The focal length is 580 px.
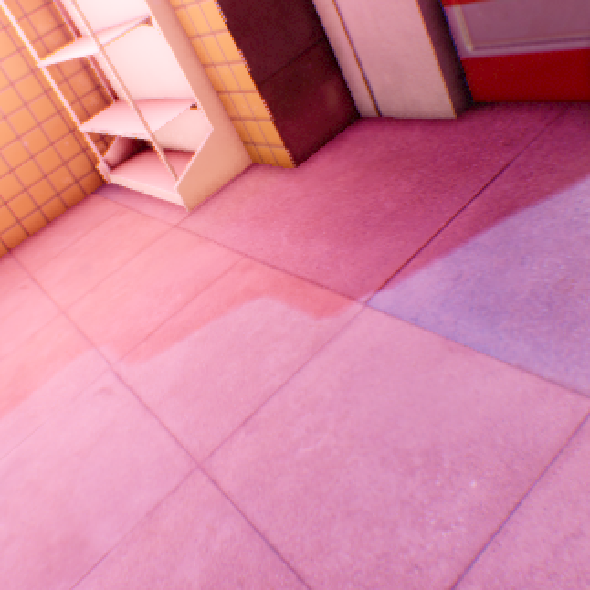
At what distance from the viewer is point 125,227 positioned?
345 cm

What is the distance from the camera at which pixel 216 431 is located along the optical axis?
187cm

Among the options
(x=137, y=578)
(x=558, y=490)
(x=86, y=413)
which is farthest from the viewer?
(x=86, y=413)

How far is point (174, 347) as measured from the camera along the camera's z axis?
7.53ft

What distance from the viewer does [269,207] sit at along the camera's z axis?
9.43 ft

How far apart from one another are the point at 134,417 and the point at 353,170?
59.6 inches

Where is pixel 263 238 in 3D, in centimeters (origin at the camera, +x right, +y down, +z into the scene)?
(-15, -27, 266)

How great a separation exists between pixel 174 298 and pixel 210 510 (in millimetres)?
1114

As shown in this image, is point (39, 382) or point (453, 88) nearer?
point (39, 382)

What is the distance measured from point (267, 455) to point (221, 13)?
1984mm

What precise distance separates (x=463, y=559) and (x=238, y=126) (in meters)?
2.49

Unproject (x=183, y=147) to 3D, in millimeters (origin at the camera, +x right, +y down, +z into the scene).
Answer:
(-766, -1013, 3800)

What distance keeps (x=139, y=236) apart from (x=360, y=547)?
7.44 ft

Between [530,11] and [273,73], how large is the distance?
1.17 metres

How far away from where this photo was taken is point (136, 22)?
283 centimetres

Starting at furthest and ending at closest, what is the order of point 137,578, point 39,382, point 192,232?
point 192,232 → point 39,382 → point 137,578

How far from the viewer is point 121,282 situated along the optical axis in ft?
9.54

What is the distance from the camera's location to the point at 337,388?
1819mm

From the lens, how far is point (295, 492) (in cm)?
161

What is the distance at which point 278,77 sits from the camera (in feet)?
9.41

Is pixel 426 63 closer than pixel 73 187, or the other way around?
pixel 426 63

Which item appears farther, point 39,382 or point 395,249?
point 39,382

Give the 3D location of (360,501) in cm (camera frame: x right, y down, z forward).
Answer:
(14, 48, 152)
